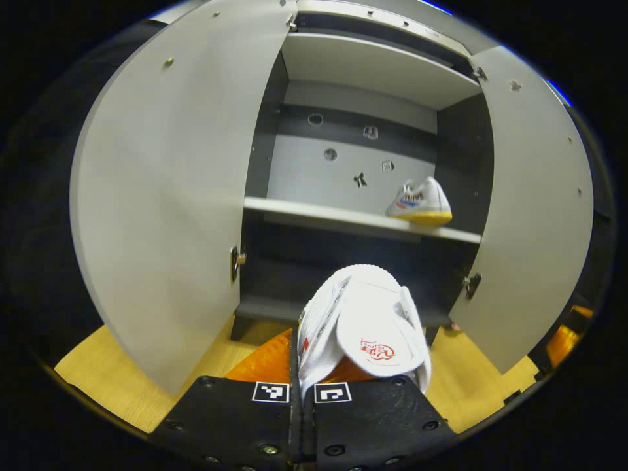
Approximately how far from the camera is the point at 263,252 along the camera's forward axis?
0.57 meters

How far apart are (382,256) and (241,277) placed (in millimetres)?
392

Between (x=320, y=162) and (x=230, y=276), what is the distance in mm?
404

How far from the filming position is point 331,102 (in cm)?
47.6

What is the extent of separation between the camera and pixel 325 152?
52.8 centimetres

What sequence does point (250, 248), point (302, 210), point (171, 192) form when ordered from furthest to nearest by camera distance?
point (250, 248) > point (302, 210) > point (171, 192)

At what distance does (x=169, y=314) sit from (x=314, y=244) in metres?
0.45

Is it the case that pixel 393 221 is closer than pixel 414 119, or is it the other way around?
pixel 393 221

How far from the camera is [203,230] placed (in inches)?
8.24

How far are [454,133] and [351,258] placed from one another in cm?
49.8

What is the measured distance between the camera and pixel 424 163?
527mm

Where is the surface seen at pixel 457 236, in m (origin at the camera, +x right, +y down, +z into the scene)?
(0.267, 0.001, 0.323)

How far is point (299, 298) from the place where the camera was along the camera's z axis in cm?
40.9

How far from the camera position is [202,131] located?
0.521ft

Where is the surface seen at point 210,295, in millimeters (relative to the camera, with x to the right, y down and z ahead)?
(-137, 90, 243)

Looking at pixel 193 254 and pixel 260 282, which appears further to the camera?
pixel 260 282

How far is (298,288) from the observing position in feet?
1.46

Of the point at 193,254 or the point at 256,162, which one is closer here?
the point at 193,254

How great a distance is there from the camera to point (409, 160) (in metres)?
0.53

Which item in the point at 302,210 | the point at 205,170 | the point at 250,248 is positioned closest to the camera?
the point at 205,170

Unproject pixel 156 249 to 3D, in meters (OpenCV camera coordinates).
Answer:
(-0.125, 0.012, 0.133)

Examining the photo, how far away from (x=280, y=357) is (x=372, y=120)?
62.5 cm

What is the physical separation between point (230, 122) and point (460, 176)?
0.48 metres
